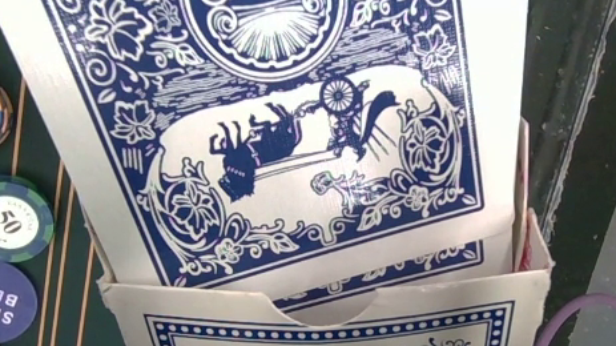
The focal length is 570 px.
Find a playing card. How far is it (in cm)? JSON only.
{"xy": [280, 104], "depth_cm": 7.8}
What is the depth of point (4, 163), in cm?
27.8
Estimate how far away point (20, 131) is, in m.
0.277
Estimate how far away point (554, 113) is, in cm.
35.1
